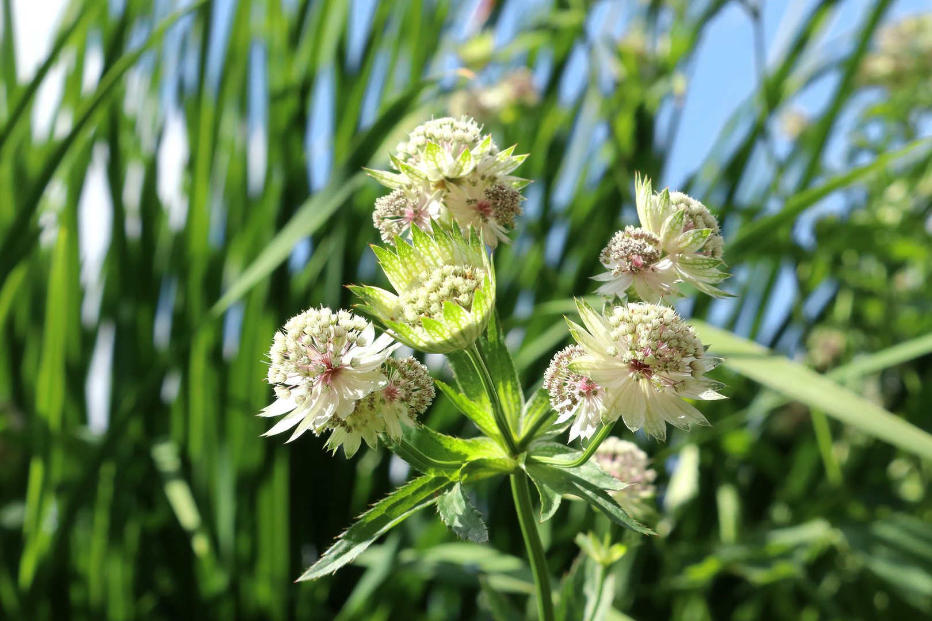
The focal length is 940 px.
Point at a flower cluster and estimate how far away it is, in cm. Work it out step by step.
Location: (343, 381)
Edges: (268, 355), (425, 409)
Apparent size = sqrt((425 - 268)^2 + (409 - 355)^2) = 166 px
Real size ≈ 3.2 cm
Depth = focal length * real size / apparent size = 940 * 3.2 / 166 = 18.1 cm
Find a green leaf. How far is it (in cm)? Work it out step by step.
Location: (378, 522)
Edges: (298, 580), (442, 476)
Apparent size = sqrt((442 - 298)^2 + (580 - 476)^2) = 178 px
Real size ≈ 3.4 cm
Depth = focal length * real size / apparent size = 940 * 3.4 / 178 = 18.0 cm
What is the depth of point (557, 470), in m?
0.19
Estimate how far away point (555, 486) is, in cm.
18.6
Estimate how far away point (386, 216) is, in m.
0.21
